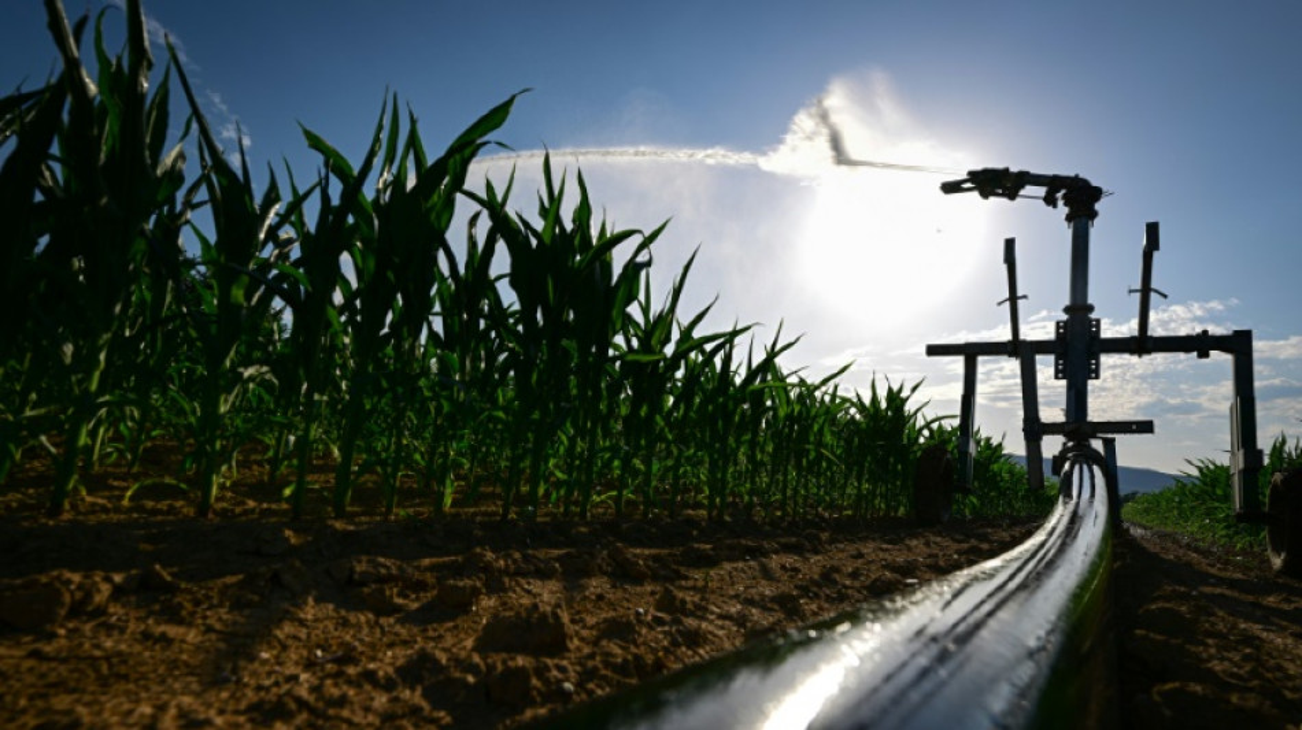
Measure the metal frame at pixel (1088, 352) for me, longest side. (in m)
Answer: 2.49 m
Length of the vertical pipe at pixel (1077, 325) (longest side) (m)?
Answer: 1.16 m
Camera distance of the metal frame at pixel (1088, 352) (m)?
Answer: 4.16 m
the metal frame at pixel (1088, 352) how wide
(in m)
Answer: 1.52 m
